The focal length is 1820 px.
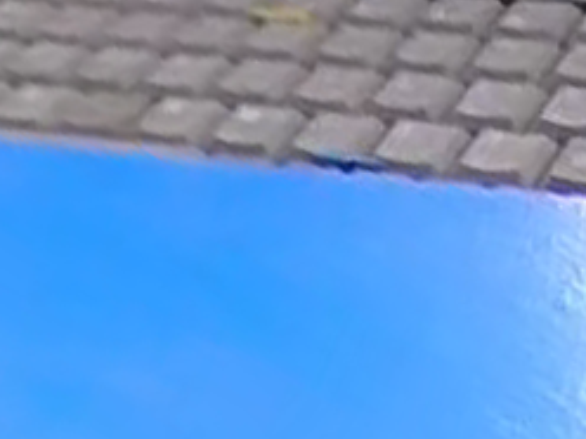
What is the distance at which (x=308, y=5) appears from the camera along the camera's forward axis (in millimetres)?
425

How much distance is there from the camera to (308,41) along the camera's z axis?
1.345 ft

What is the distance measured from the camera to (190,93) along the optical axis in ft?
1.306

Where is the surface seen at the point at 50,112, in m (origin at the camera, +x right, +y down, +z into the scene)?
(-0.052, -0.023, 0.405)

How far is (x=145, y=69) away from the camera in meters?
0.414

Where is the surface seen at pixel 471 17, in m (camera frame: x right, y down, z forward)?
(0.040, -0.045, 0.406)

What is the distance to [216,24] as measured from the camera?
427mm

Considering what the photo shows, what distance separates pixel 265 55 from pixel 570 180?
0.303ft

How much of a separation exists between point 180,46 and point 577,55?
93 millimetres

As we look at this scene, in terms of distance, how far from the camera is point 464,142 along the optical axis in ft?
1.187

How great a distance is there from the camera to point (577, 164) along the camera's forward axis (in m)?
0.348

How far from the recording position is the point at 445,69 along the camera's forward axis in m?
0.387

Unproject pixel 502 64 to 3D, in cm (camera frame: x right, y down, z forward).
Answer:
(4.4, -3.3, 38.5)

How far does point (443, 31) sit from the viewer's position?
1.321ft

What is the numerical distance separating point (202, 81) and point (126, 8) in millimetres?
50
